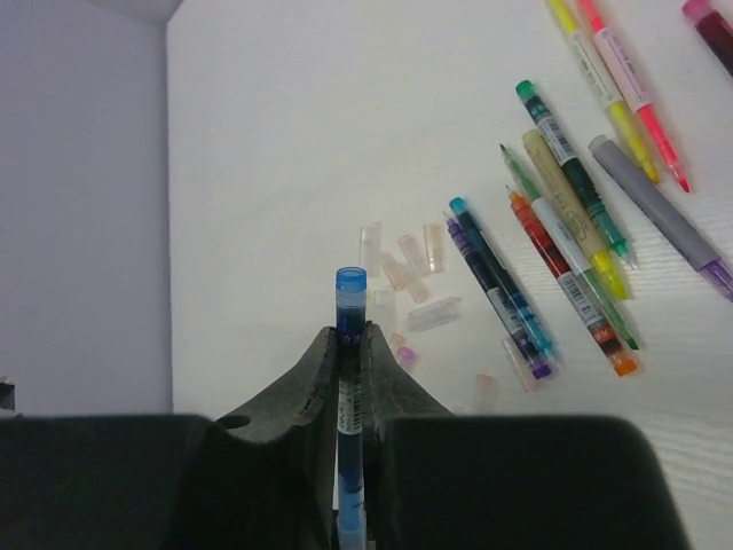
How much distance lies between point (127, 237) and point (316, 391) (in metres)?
0.725

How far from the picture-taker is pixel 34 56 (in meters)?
0.644

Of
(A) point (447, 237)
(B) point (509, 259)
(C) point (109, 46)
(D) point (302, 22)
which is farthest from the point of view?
(C) point (109, 46)

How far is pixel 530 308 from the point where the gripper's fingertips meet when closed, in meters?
0.147

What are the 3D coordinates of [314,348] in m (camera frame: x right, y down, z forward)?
(-0.014, 0.018, 0.118)

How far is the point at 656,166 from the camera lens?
21.1 cm

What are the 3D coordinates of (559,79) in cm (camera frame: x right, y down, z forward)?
(10.5, -11.0, 24.8)

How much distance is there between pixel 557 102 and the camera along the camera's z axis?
0.249m

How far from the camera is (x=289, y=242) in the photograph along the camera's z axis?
457 millimetres

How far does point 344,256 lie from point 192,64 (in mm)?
474

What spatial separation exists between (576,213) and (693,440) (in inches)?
4.61

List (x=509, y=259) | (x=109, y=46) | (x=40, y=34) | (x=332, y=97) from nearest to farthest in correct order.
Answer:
(x=509, y=259) → (x=332, y=97) → (x=40, y=34) → (x=109, y=46)

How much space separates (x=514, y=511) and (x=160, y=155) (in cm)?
83.5

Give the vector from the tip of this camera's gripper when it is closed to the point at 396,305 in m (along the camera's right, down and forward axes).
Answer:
(0.026, 0.001, 0.191)

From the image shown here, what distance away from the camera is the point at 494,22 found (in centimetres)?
27.9

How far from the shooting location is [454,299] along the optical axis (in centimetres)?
30.1

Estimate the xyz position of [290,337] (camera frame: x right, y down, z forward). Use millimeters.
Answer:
(-78, 59, 453)

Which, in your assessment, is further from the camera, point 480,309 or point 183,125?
point 183,125

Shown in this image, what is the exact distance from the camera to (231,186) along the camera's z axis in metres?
0.558

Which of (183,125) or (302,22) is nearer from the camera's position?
(302,22)

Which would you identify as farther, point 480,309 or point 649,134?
point 480,309

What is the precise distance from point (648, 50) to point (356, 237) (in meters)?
0.230

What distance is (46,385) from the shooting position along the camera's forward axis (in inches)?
24.59

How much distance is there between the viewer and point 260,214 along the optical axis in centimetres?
50.4

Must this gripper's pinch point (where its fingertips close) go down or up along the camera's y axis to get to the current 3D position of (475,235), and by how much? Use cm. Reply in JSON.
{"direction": "up", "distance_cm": 4.6}

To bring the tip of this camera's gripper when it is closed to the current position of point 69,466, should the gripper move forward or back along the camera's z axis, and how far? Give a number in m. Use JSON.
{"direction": "back", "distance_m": 0.117}

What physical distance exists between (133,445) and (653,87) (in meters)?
0.258
